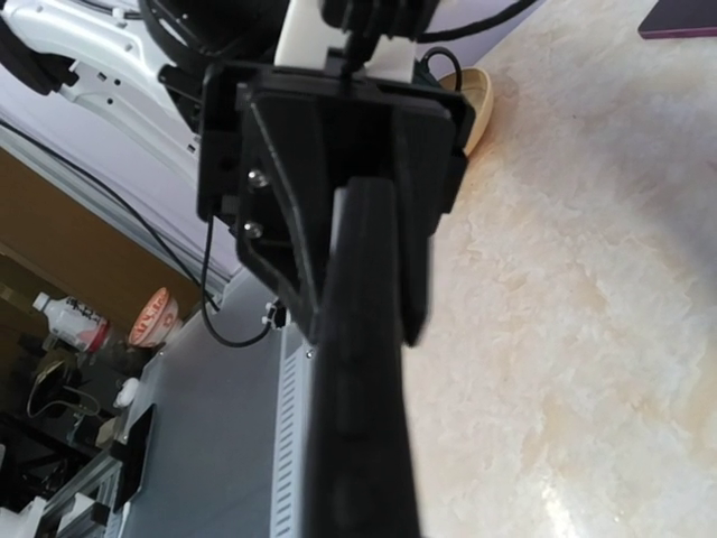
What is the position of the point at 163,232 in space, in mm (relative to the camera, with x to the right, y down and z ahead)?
(-292, -57, 852)

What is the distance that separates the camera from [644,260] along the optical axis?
1.074 feet

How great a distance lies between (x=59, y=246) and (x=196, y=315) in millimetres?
903

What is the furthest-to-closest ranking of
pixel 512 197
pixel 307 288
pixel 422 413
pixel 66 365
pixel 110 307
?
pixel 66 365
pixel 110 307
pixel 512 197
pixel 422 413
pixel 307 288

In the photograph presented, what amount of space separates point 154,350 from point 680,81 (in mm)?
906

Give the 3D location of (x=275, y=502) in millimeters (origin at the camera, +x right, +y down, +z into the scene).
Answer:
(-66, 198, 464)

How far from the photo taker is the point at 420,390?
41.8 centimetres

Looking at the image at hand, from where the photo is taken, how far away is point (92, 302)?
1674 mm

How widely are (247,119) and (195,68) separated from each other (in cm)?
14.6

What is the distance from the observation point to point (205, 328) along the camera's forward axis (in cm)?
86.7

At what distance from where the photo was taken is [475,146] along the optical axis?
0.562 metres

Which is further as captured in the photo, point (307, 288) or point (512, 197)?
point (512, 197)

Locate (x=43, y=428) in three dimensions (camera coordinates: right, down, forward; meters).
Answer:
(-2.033, 1.044, 3.401)

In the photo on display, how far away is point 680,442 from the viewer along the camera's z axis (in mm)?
248

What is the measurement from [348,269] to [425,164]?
0.294 ft

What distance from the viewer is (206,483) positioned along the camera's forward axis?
0.574 meters

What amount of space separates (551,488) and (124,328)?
899mm

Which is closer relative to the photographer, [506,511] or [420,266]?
[420,266]

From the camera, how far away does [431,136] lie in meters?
0.181

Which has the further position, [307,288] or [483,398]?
[483,398]

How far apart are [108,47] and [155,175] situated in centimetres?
48.8

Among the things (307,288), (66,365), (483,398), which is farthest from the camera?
(66,365)

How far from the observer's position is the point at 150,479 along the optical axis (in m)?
0.693
